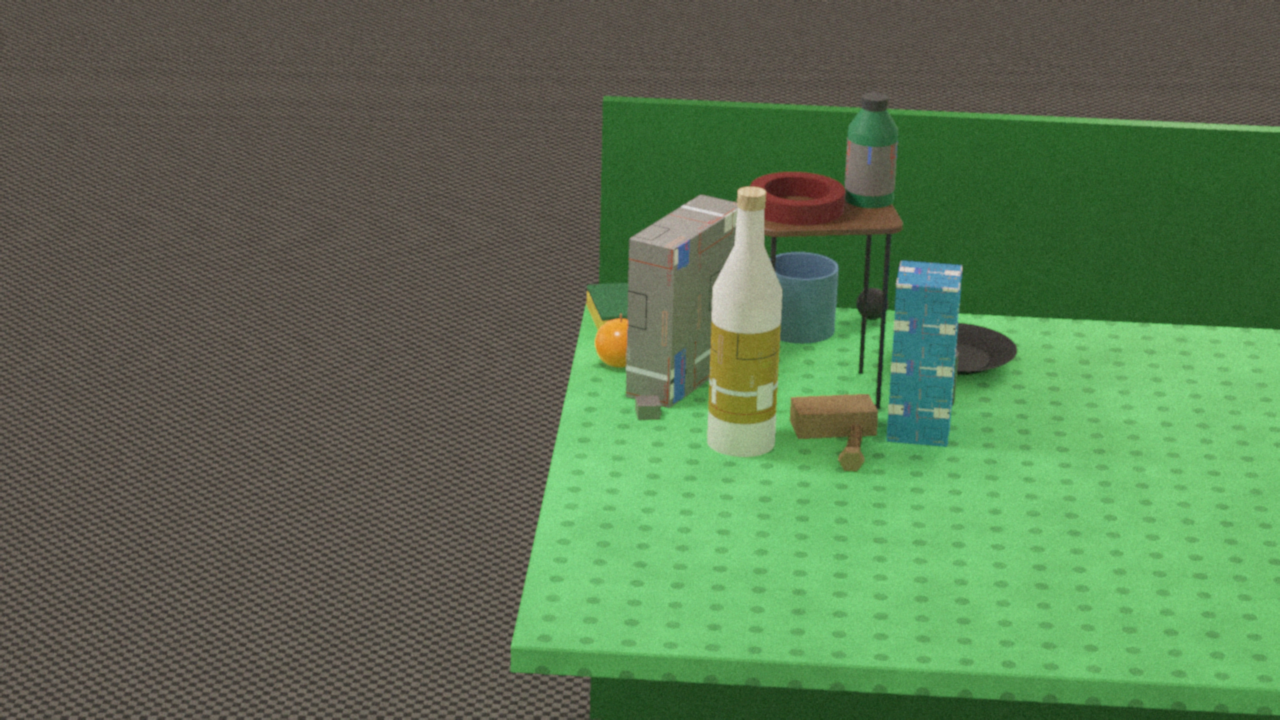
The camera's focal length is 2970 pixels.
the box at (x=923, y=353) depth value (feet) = 10.8
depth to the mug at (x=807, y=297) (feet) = 11.7
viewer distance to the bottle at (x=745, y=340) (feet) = 10.7
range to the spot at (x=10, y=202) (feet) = 20.3
